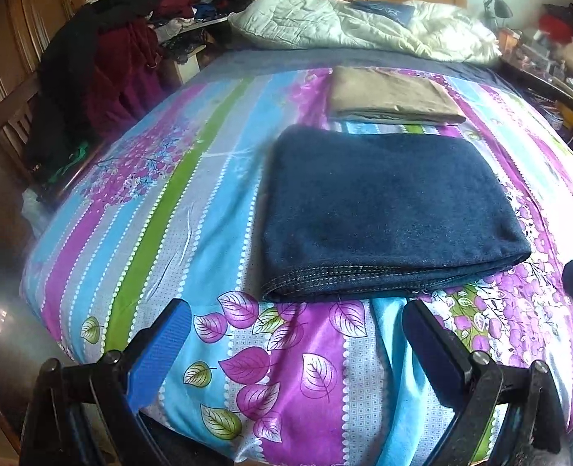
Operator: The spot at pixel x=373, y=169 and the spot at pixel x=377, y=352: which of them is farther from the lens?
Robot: Between the spot at pixel x=373, y=169 and the spot at pixel x=377, y=352, the more distant from the lens is the spot at pixel x=373, y=169.
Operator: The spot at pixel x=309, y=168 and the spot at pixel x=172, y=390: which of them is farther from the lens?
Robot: Between the spot at pixel x=309, y=168 and the spot at pixel x=172, y=390, the more distant from the lens is the spot at pixel x=309, y=168.
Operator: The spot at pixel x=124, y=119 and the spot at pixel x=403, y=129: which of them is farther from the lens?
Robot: Between the spot at pixel x=124, y=119 and the spot at pixel x=403, y=129, the more distant from the lens is the spot at pixel x=124, y=119.
